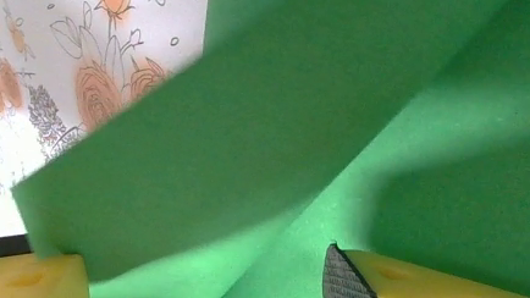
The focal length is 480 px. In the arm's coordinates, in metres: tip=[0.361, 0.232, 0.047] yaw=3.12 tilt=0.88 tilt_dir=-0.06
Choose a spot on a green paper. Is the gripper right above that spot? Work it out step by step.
Green paper: at (171, 197)
Where the gripper would land: (237, 256)
Gap right in the image ~ -0.006 m
Gap up in the image ~ 0.016 m
Image right, in the arm's axes = (cos(yaw), sin(yaw)) = (cos(3.12), sin(3.12)) = (-1.000, 0.022)
Image up, in the arm's axes = (-sin(yaw), cos(yaw)) = (-0.022, -1.000)
Move = gap right * image right + gap up * image up = -0.006 * (-1.000, 0.022) + 0.016 * (-0.022, -1.000) = (0.006, -0.016) m
Goal = tip + move = (0.361, 0.232) + (0.006, -0.016) = (0.367, 0.216) m
Distance to move = sqrt(0.006**2 + (-0.016)**2) = 0.017 m
Lined up (within 0.02 m)? 0.017 < 0.02, so yes
